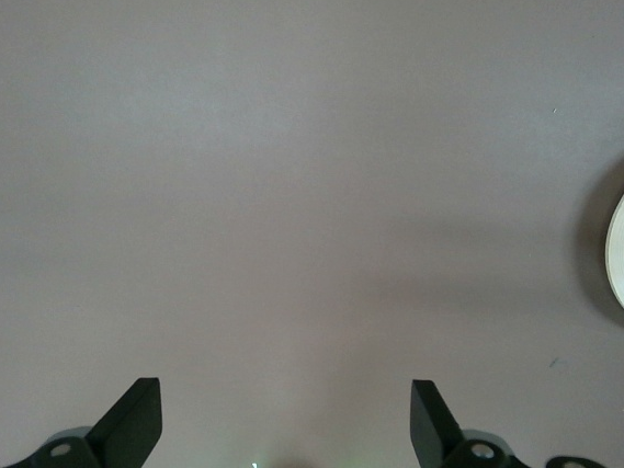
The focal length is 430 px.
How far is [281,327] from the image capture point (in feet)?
2.202

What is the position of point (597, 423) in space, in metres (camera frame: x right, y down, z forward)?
(0.454, 0.302, 0.662)

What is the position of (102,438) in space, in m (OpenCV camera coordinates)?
(-0.057, 0.056, 0.113)

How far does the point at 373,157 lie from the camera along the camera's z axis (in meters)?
0.615

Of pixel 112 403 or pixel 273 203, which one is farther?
pixel 112 403

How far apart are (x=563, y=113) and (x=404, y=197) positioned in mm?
245

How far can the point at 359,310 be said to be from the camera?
2.157 ft

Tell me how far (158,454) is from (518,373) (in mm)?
619

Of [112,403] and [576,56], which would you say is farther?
[112,403]

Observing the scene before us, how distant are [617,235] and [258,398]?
23.19 inches

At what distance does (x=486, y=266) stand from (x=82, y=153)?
24.93 inches

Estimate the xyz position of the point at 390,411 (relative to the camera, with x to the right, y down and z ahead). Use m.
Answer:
(0.129, 0.290, 0.684)

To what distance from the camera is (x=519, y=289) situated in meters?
0.635

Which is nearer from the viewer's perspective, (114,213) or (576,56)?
(576,56)

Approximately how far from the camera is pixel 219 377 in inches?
27.34

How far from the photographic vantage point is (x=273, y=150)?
2.047 ft

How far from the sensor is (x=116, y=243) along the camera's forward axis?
0.667 meters

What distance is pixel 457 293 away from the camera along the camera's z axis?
642 mm

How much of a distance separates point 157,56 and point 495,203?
1.744 feet

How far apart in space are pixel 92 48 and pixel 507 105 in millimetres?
597

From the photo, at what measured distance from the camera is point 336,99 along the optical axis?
605 mm
